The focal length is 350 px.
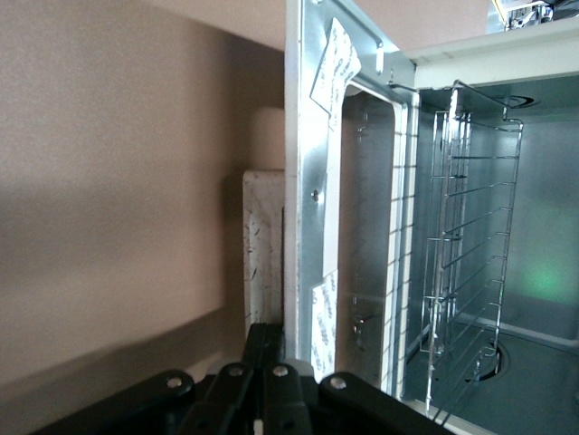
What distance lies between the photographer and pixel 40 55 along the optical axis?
11.7 cm

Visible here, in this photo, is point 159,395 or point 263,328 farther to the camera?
point 263,328

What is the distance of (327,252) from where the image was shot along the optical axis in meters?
0.149

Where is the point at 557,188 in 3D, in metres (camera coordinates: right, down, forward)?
(0.300, -0.033, 0.392)

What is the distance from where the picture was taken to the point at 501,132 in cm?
40.9

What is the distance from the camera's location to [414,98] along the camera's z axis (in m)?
0.254

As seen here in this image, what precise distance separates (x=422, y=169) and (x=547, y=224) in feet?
0.741

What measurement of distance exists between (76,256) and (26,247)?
0.053 ft

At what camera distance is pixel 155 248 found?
157 millimetres

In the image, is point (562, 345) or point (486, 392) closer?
point (486, 392)

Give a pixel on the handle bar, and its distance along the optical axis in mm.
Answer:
[262, 254], 157 mm

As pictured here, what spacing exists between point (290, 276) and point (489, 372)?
34.3cm

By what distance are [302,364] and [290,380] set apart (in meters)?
0.021

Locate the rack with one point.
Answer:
(466, 235)

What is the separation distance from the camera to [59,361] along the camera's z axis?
0.130m

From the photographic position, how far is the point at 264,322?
0.519 ft

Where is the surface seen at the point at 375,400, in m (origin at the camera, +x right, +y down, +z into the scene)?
(0.022, 0.049, 0.093)

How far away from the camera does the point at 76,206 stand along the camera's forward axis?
130 millimetres

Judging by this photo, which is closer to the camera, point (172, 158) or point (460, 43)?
point (172, 158)
